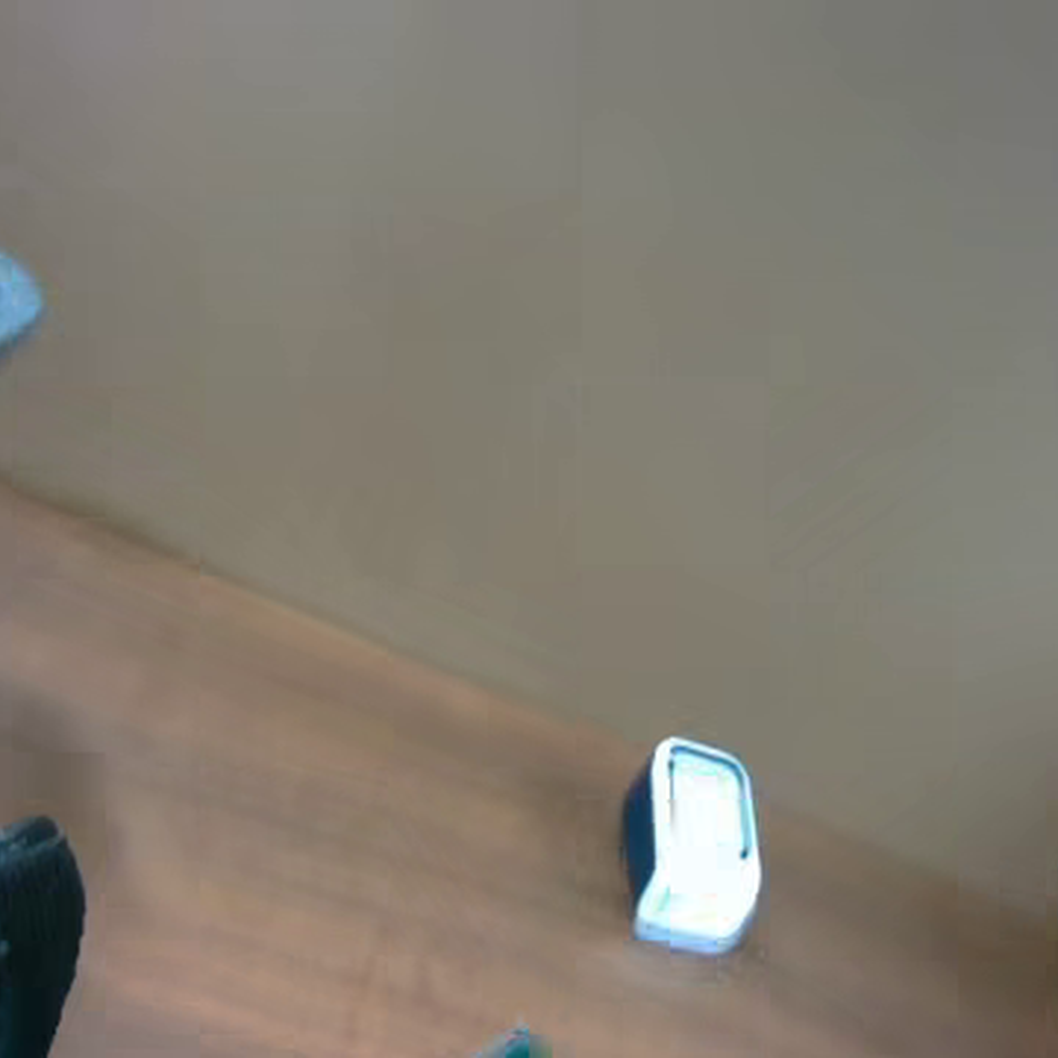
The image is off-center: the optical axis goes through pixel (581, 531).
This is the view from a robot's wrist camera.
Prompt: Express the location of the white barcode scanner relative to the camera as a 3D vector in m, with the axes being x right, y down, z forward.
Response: 0.082, 0.217, 0.701

